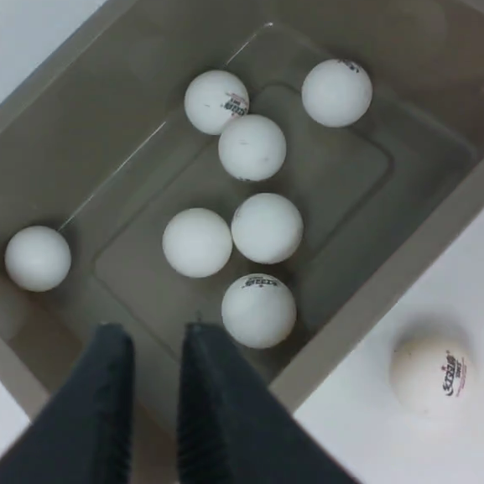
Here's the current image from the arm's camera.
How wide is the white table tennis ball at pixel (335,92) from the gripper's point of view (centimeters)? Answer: around 3.8 cm
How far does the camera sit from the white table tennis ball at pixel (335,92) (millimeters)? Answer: around 430 mm
